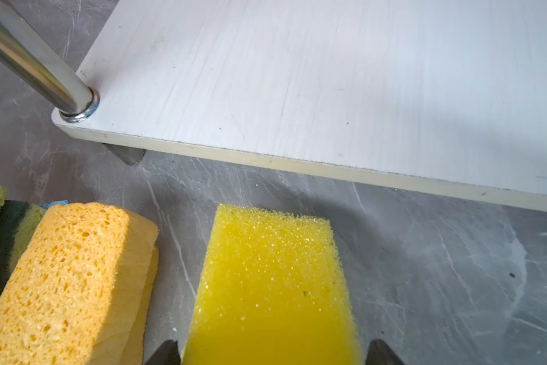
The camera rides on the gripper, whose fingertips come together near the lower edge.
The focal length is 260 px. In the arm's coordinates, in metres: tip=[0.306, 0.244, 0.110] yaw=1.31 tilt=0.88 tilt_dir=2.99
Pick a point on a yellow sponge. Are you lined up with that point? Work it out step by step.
Yellow sponge: pixel (267, 301)
Where the gripper would land, going straight down: (276, 352)
Offset right in the picture ≈ -0.005 m
Offset up in the picture ≈ 0.017 m
Picture right, in the arm's axes = (cos(yaw), sin(yaw)) = (cos(1.31), sin(1.31)) = (0.258, 0.966)
Picture up, in the arm's axes = (-sin(yaw), cos(yaw)) = (-0.966, 0.258)
Move = offset right × picture right + offset up × picture up = -0.005 × (0.258, 0.966) + 0.017 × (-0.966, 0.258) = (-0.018, 0.000) m
Goal = tip + move = (0.306, 0.244) + (-0.018, 0.000) = (0.288, 0.244) m
Distance to move = √((-0.018)² + 0.000²) = 0.018 m
Lined up (within 0.02 m)? 0.018 < 0.02, so yes
